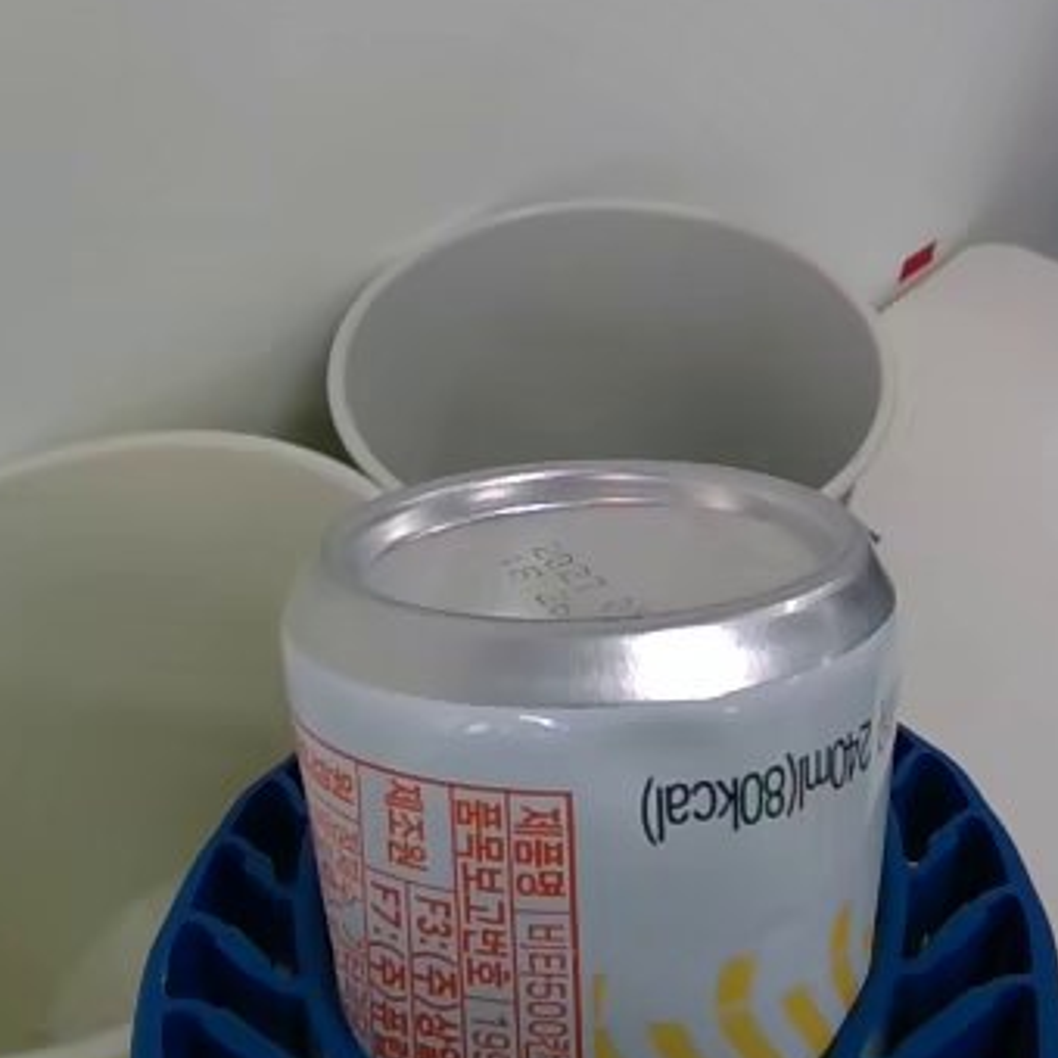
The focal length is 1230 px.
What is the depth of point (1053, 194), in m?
0.923
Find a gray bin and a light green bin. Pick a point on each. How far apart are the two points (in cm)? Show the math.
Gray bin: pixel (614, 340), depth ≈ 55.4 cm
Light green bin: pixel (60, 605), depth ≈ 42.7 cm
Difference in the image plane ≈ 21.6 cm
Depth difference = 55.4 − 42.7 = 12.7 cm
Distance = √(difference in the image plane² + depth difference²) = √(21.6² + 12.7²) = 25.1 cm
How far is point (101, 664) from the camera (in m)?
0.446
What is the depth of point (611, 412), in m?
0.568
